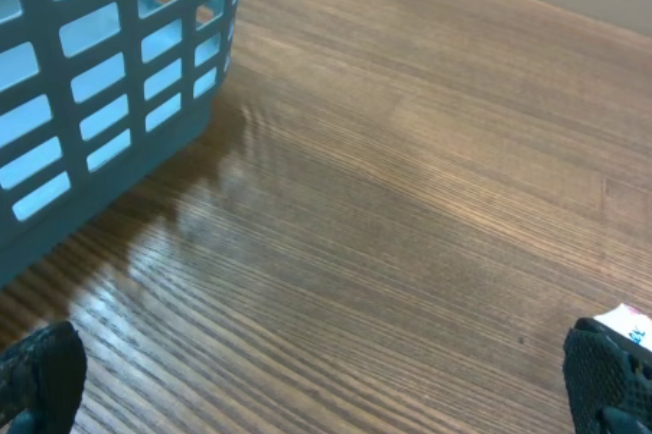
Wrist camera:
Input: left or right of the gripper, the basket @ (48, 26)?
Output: left
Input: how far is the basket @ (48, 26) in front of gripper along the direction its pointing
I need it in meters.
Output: 0.088 meters
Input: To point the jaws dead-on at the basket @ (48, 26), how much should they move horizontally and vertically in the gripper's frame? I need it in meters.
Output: left by 0.091 meters, up by 0.051 meters
